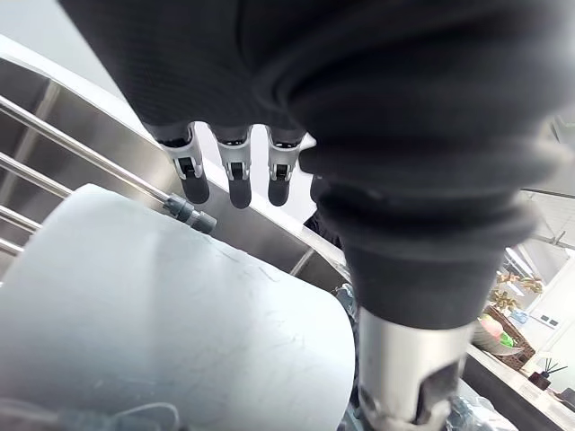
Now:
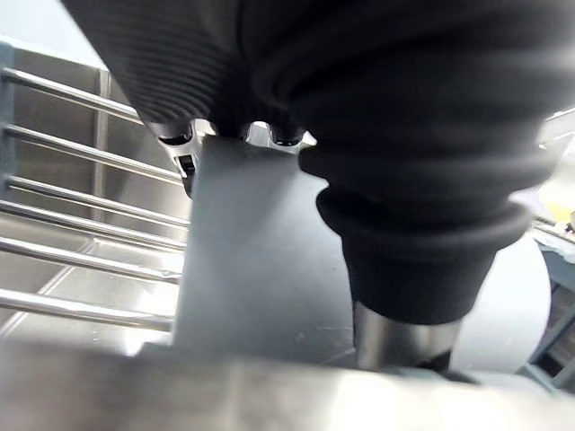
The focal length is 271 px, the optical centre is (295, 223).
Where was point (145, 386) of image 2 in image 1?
out of view
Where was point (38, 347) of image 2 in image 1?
out of view
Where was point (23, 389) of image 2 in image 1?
out of view
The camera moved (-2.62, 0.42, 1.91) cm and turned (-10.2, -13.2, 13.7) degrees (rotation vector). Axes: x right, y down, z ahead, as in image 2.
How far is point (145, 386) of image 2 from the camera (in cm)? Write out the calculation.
In image 1: out of view, so can't triangulate
Depth ≈ 6.1 cm
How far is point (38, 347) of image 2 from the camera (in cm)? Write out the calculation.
In image 1: out of view, so can't triangulate
Depth ≈ 7.4 cm
